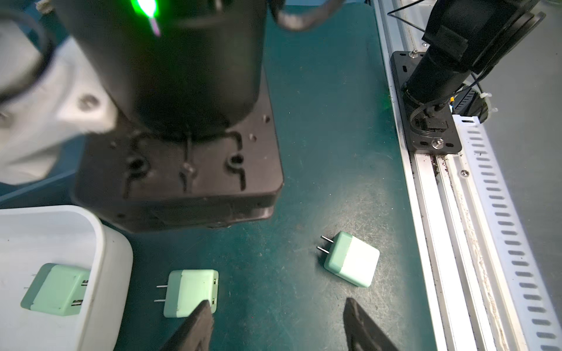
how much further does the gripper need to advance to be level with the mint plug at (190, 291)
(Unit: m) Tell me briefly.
Close to 0.065 m.
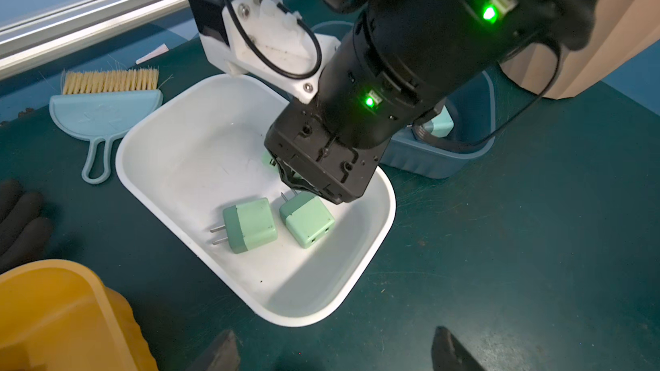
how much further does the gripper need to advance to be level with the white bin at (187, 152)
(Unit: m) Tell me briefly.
Close to 0.219 m.
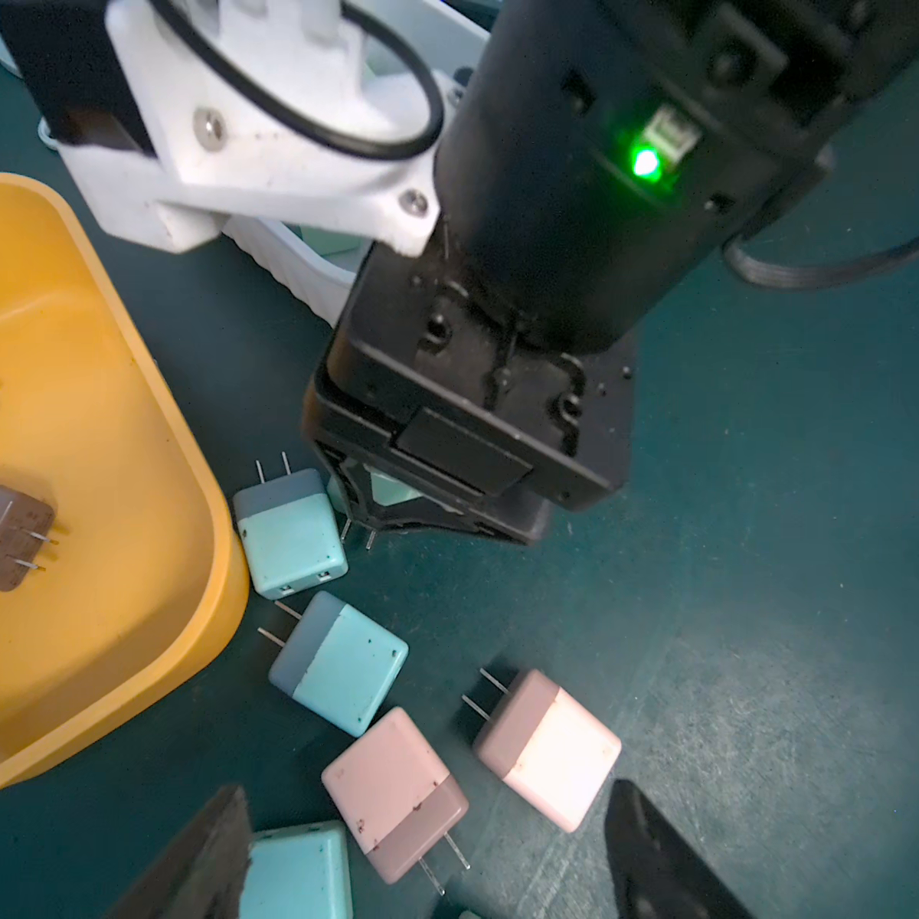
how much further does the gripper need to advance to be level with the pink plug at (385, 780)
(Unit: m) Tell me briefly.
Close to 0.065 m.
